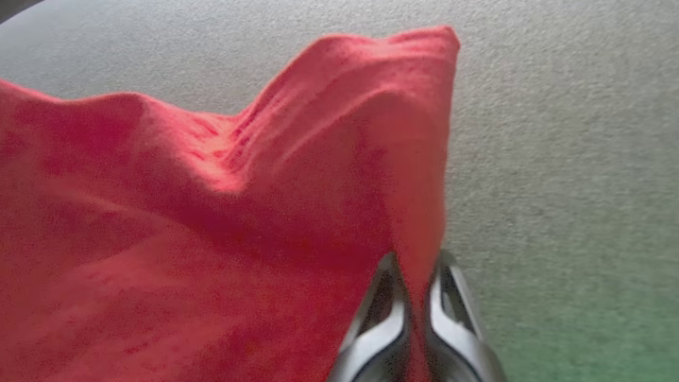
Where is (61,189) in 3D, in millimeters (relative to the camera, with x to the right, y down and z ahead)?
(-79, 0, 147)

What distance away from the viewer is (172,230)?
5.33 inches

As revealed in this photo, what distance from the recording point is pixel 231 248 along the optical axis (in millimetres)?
127

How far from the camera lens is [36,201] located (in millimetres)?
147

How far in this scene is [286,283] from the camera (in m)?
0.12

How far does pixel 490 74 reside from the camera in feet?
0.54

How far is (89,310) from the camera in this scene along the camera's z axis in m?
0.13

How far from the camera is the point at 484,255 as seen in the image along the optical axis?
0.12 metres

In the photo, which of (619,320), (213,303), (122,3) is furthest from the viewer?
(122,3)

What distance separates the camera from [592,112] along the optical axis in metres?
0.14

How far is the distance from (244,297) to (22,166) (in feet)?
0.28

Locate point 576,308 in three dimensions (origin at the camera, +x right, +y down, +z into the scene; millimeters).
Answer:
(57, 29, 105)

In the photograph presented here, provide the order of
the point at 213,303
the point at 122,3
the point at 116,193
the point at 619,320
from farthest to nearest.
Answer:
the point at 122,3, the point at 116,193, the point at 213,303, the point at 619,320

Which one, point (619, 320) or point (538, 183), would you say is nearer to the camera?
point (619, 320)

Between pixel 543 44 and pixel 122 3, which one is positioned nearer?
pixel 543 44

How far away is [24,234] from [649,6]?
0.22 m

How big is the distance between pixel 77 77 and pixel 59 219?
184 millimetres

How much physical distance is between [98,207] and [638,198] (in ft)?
0.49

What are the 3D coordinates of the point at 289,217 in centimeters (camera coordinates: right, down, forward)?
(-1.2, 0.7, 11.8)

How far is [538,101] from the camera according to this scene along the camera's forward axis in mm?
148

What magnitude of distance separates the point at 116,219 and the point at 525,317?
114 mm

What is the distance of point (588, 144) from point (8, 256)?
0.564 feet
